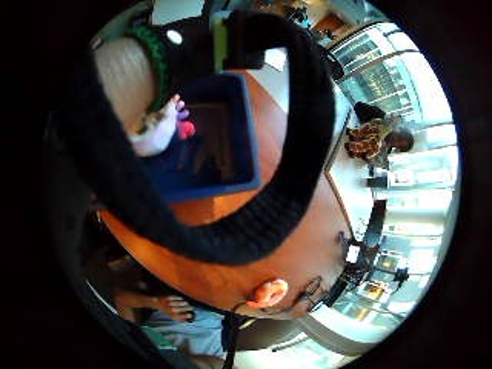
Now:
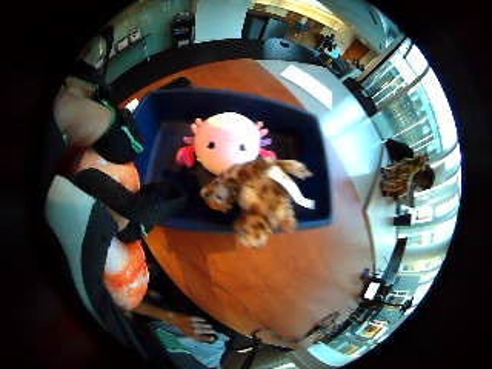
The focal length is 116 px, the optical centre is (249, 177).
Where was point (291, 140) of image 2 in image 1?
[223, 106]
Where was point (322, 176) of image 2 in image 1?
[246, 137]
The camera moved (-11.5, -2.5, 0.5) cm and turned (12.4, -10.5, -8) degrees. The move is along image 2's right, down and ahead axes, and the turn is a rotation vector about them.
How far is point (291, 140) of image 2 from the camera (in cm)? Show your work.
Same point in image 1: (223, 106)
Lens distortion: too large to triangulate
Estimated depth ≈ 32.7 cm
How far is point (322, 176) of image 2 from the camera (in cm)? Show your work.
Same point in image 1: (246, 137)
Lens distortion: too large to triangulate
Estimated depth ≈ 22.8 cm
